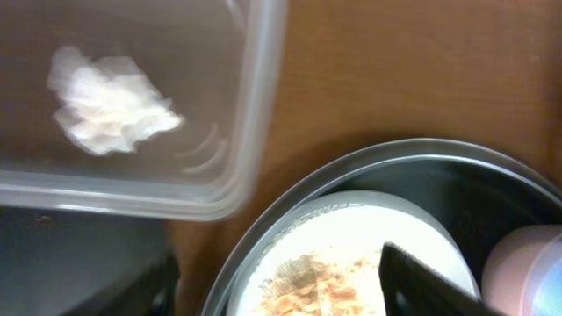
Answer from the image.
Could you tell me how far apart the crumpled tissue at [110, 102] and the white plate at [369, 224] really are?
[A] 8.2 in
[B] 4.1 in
A
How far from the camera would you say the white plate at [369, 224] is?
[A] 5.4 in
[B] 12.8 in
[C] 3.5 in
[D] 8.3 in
D
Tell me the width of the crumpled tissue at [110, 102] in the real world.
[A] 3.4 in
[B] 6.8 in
A
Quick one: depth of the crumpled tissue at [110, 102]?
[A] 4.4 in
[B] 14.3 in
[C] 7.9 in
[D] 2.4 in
C
